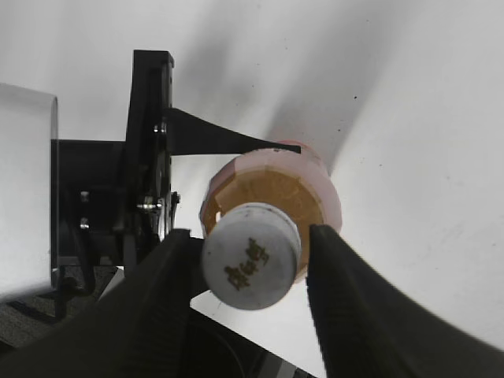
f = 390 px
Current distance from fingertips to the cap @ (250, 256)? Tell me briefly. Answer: Measured from the fingertips, the cap @ (250, 256) is 0.4 cm away.
